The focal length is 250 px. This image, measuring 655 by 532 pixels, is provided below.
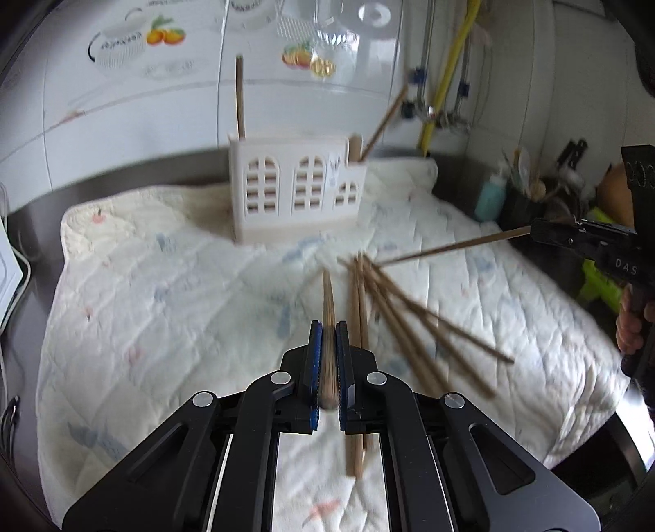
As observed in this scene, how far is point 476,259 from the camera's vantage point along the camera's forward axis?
364mm

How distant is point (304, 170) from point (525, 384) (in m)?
0.358

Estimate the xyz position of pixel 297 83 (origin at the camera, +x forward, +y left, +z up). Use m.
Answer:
(0.343, 0.054, 0.305)

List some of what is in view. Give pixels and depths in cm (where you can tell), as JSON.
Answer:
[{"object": "pale quilted cloth", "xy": [163, 307], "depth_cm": 22.1}, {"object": "white utensil holder", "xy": [295, 188], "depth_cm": 30.9}, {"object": "single chopstick", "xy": [328, 311]}]

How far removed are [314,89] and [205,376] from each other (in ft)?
1.458

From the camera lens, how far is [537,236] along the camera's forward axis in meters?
0.158

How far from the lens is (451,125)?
49.0 cm

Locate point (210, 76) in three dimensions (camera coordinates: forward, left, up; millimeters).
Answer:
(272, 181, 286)

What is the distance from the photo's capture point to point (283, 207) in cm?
31.9

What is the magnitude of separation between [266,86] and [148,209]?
0.884 feet

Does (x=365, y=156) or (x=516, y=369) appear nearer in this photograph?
(x=516, y=369)

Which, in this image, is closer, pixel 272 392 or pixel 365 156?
pixel 272 392

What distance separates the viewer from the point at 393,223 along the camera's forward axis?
0.432 metres

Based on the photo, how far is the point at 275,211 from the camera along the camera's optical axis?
0.318 m

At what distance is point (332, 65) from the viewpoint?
34.3cm

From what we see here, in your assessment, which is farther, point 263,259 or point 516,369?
point 263,259

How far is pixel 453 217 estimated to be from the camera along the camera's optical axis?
494 mm

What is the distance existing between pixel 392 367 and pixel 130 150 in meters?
0.461
